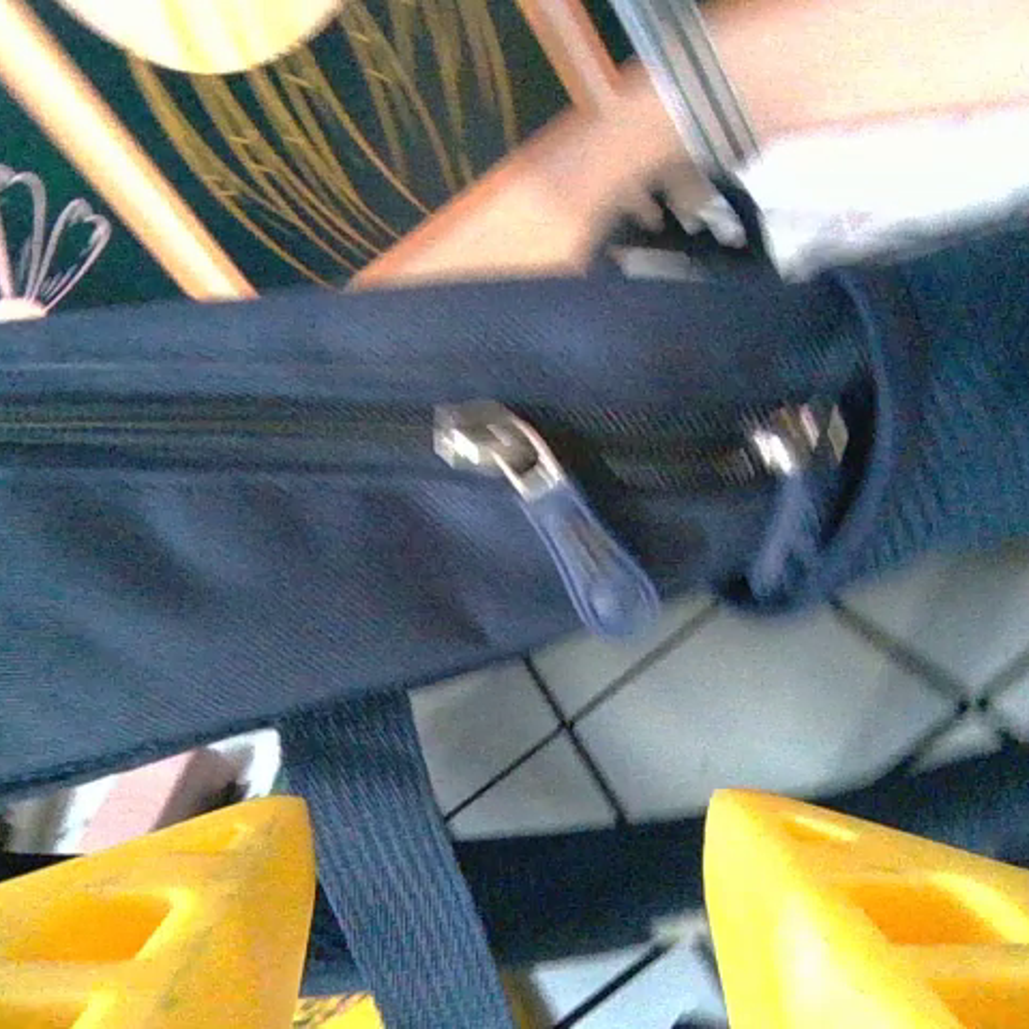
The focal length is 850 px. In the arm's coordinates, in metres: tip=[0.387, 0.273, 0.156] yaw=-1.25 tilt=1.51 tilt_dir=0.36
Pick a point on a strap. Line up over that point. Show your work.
Strap: at (369, 860)
Spot straight below the gripper: below the image
Error right in the image ≈ -0.045 m
Error up in the image ≈ 0.033 m
Image right, in the arm's axes = (cos(yaw), sin(yaw)) = (cos(-1.25), sin(-1.25)) = (0.315, -0.949)
Image up, in the arm's axes = (-sin(yaw), cos(yaw)) = (0.949, 0.315)
Move = error right × image right + error up × image up = -0.045 × (0.315, -0.949) + 0.033 × (0.949, 0.315) = (0.017, 0.053) m
New position = tip + move = (0.387, 0.273) + (0.017, 0.053) = (0.404, 0.326) m
Length of the move = √(0.017² + 0.053²) = 0.056 m
Lined up to begin with (within 0.02 m)? 0.056 ≥ 0.02, so no
